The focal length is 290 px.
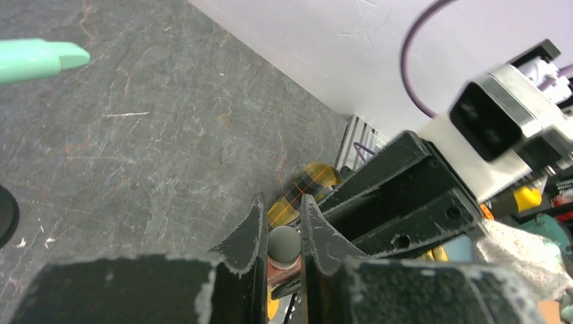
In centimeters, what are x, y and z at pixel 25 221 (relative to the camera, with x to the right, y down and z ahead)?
(-32.1, 7.1, 34.9)

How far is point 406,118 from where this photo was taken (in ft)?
2.608

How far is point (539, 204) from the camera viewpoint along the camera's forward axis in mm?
2632

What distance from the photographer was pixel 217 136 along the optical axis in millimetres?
557

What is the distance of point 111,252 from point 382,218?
0.355m

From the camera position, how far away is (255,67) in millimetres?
719

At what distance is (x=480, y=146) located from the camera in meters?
0.172

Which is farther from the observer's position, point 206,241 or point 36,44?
point 206,241

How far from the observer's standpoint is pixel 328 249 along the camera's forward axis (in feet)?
0.268

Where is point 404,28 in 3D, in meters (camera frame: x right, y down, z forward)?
(0.251, -0.299, 0.643)

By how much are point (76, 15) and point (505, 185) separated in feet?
2.268

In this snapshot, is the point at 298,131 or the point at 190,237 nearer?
the point at 190,237

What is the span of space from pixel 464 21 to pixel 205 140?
578 mm

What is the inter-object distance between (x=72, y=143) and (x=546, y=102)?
52.3cm

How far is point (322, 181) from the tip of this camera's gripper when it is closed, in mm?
412

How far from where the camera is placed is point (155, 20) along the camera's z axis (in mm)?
625

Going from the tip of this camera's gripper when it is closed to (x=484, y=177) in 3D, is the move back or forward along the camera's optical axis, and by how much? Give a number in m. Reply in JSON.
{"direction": "forward", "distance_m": 0.026}

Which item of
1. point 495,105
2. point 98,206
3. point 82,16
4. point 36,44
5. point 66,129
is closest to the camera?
point 495,105

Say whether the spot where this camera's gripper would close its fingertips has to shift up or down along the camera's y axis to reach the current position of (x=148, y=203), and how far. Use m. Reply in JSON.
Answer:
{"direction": "down", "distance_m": 0.042}

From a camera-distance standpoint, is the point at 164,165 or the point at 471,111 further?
the point at 164,165

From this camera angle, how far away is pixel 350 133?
78.4 cm

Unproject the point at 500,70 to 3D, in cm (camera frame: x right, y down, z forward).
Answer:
(11.2, -4.9, 15.5)

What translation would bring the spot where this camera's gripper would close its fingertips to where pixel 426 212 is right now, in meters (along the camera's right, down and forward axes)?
(0.080, 0.010, 0.019)

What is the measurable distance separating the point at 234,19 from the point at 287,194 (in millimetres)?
520

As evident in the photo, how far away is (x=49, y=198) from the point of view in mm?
373

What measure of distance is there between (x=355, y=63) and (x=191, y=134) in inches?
17.56

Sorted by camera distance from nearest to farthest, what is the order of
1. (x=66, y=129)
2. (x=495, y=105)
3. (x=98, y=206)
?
1. (x=495, y=105)
2. (x=98, y=206)
3. (x=66, y=129)
